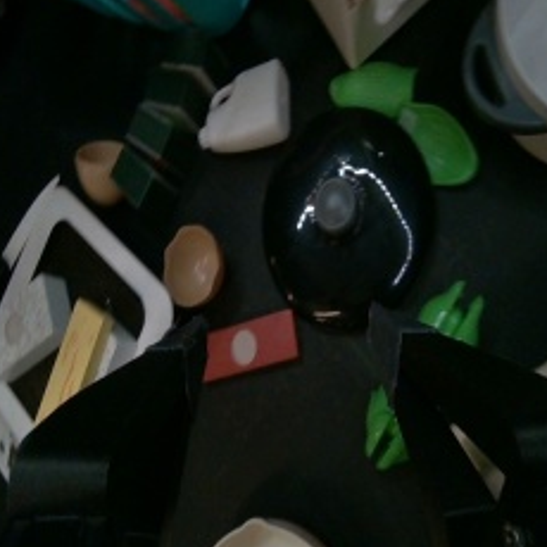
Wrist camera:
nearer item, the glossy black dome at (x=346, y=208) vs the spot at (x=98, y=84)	the glossy black dome at (x=346, y=208)
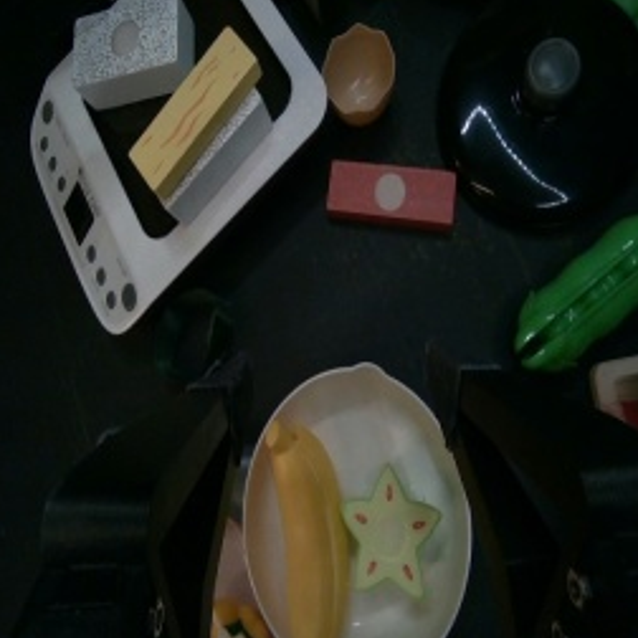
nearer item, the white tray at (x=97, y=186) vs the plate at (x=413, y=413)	the plate
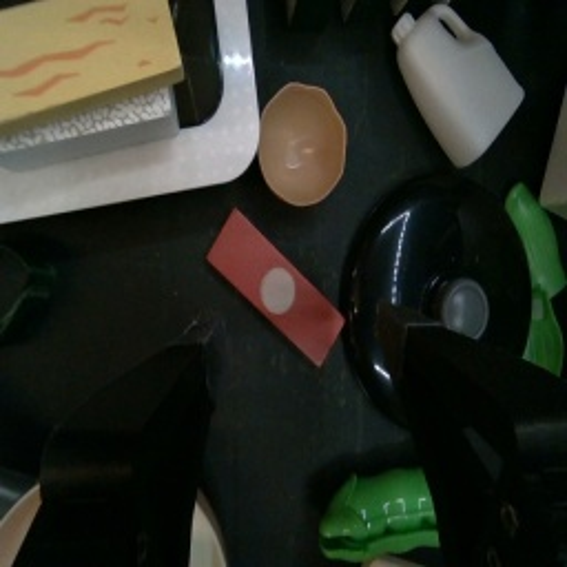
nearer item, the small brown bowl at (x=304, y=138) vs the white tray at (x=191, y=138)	the white tray
